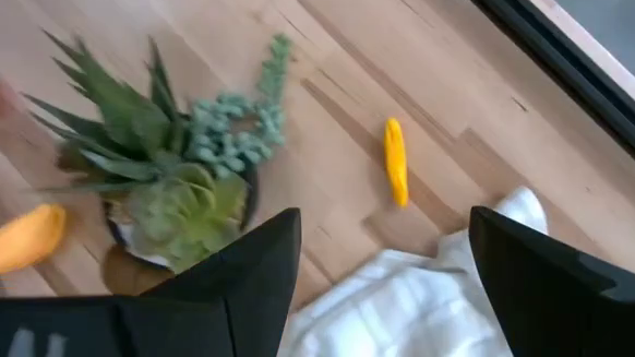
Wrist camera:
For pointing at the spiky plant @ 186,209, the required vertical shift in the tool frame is down.
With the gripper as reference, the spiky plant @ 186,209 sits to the left.
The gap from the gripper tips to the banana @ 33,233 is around 30.3 cm.
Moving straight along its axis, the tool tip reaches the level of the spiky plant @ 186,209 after 8.5 cm.
